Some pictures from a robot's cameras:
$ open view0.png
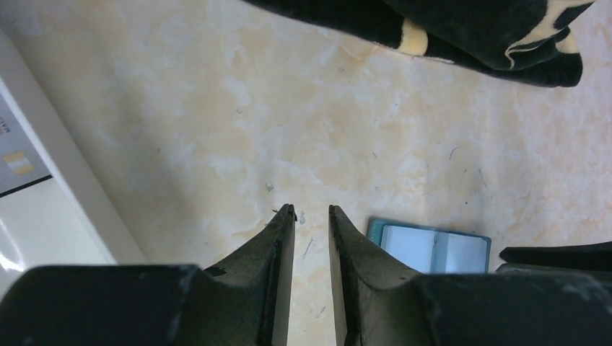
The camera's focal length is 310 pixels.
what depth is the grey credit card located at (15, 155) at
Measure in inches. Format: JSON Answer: {"result_in": 6.2}
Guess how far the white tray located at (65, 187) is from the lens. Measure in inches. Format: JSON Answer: {"result_in": 4.9}
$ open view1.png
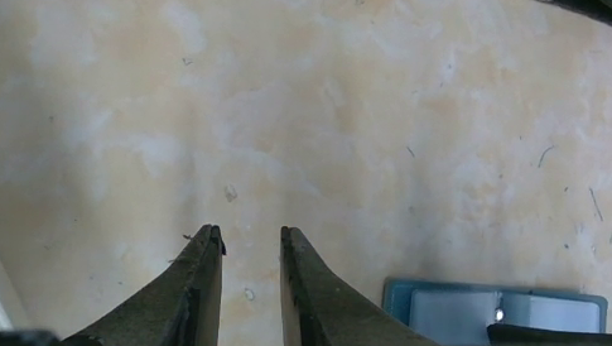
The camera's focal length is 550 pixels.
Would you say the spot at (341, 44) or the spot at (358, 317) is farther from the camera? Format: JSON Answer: {"result": "spot at (341, 44)"}
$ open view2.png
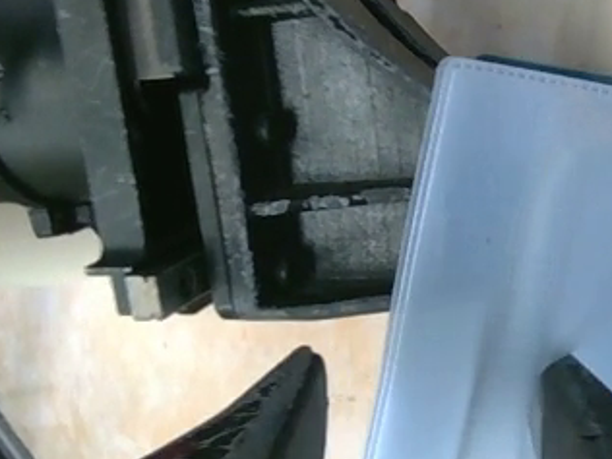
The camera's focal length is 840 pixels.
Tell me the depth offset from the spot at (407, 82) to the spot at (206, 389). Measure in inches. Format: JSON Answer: {"result_in": 7.0}
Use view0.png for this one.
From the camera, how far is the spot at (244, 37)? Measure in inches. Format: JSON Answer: {"result_in": 9.4}
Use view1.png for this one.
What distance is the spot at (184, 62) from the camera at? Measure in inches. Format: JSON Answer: {"result_in": 9.4}
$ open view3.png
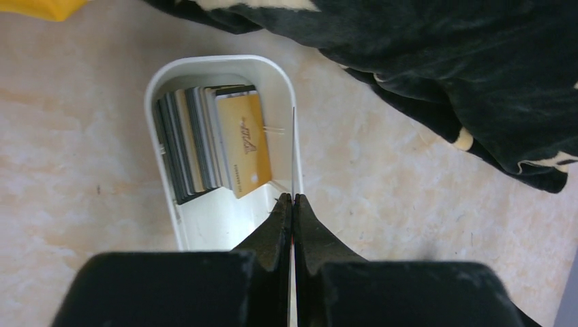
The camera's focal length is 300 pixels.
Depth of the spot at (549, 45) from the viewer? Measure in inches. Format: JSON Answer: {"result_in": 8.0}
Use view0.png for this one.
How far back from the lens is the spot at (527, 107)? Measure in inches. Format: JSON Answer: {"result_in": 15.5}
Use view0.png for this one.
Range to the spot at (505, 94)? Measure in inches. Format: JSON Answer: {"result_in": 14.8}
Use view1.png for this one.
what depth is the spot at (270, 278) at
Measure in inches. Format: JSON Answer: {"result_in": 10.0}
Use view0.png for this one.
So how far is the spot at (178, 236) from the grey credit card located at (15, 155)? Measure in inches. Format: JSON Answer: {"result_in": 3.9}
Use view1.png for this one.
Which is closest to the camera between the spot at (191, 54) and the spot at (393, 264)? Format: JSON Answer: {"result": "spot at (191, 54)"}
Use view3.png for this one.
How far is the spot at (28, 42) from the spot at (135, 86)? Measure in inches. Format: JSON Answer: {"result_in": 2.9}
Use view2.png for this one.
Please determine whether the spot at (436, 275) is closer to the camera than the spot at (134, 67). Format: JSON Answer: {"result": true}
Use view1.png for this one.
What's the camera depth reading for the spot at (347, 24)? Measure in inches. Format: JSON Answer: {"result_in": 11.1}
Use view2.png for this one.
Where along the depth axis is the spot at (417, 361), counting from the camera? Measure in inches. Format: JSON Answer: {"result_in": 5.7}
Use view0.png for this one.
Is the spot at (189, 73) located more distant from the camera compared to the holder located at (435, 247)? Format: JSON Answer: {"result": false}
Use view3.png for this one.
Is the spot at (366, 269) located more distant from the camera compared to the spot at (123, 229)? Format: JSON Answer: {"result": false}
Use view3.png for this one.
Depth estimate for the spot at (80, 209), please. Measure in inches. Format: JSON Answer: {"result_in": 9.5}
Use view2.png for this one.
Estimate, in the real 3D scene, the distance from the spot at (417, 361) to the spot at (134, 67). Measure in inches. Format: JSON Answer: {"result_in": 3.0}
